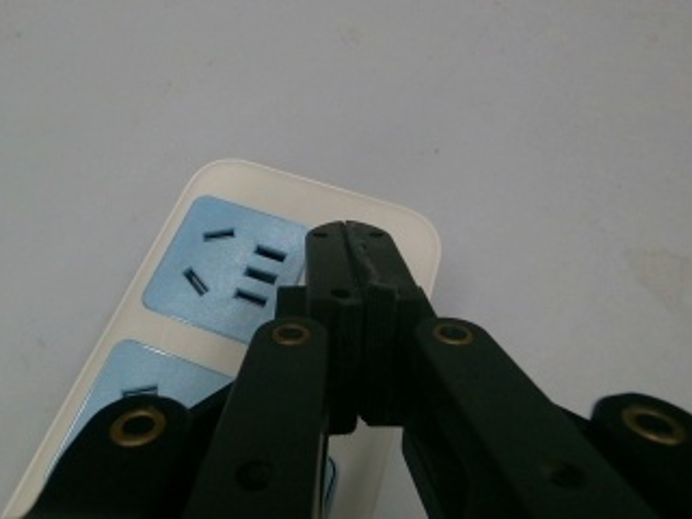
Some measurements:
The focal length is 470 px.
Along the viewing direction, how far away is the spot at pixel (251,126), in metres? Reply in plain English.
Looks like 0.170 m.
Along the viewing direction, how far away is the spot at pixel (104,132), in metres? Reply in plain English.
Looks like 0.165 m.
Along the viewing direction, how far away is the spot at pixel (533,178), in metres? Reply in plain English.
Looks like 0.167 m.
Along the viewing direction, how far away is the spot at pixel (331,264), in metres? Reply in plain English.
Looks like 0.090 m.
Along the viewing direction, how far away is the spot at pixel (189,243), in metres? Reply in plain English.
Looks like 0.117 m.
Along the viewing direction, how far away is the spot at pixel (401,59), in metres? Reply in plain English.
Looks like 0.188 m.
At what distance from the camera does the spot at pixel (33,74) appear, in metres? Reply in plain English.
Its depth is about 0.175 m.
